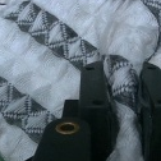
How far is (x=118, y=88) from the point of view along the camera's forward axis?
0.090m

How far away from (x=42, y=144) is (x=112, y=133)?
0.027m

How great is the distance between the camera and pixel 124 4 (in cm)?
10.6

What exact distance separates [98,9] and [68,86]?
0.033 meters

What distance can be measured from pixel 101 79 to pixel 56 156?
3.3 cm

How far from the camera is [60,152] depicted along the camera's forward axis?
63 mm

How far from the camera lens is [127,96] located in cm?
8.8

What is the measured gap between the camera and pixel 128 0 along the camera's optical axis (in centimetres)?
10.6

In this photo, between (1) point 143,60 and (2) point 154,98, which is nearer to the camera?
(2) point 154,98

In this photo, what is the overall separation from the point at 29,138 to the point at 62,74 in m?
0.027

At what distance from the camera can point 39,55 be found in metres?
0.113

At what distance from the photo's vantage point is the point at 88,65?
9.7 centimetres

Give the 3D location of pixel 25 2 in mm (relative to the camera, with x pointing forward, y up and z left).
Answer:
(127, 35, 25)

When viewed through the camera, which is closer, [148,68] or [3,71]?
[148,68]

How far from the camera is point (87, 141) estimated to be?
6.5 centimetres

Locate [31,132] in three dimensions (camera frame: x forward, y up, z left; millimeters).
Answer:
(106, -20, 18)

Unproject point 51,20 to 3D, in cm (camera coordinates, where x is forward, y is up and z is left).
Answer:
(11.8, 2.5, 1.2)

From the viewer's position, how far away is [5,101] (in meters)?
0.110

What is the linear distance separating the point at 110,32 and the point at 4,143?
5.8cm
